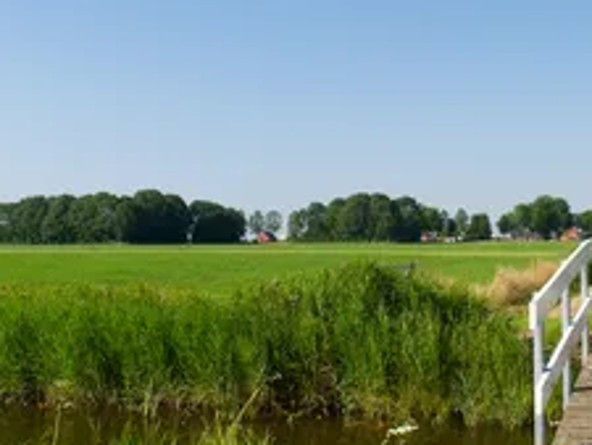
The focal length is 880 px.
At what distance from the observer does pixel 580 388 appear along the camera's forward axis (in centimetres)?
945

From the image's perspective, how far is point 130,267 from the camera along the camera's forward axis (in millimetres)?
54014

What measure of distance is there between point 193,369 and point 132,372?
40.3 inches

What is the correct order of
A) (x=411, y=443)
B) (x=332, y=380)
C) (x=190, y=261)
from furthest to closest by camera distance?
(x=190, y=261)
(x=332, y=380)
(x=411, y=443)

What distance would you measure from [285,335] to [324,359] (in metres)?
0.84

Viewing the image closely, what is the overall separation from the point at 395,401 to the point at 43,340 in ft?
21.1

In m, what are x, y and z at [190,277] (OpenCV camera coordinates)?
(-4.66, 2.49, 42.22)

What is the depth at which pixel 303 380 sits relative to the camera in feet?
49.4

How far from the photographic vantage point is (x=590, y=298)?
1041cm

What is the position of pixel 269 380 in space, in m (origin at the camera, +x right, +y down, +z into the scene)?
(-0.36, 2.57, 14.98)

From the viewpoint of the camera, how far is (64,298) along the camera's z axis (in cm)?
2078

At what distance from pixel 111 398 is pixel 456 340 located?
5936 millimetres

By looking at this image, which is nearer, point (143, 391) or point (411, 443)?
point (411, 443)

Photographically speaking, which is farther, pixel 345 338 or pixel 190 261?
pixel 190 261

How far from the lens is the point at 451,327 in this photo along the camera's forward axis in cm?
1466

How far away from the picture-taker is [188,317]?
53.3ft

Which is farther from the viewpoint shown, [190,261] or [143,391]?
[190,261]

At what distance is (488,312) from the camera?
16.4 m

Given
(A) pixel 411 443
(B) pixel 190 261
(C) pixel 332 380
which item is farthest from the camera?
(B) pixel 190 261

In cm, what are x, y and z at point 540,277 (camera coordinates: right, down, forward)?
(804, 185, 2834)

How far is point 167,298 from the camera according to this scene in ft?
66.9

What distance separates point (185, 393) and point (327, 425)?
8.57 feet

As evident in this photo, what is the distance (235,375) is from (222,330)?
0.84m
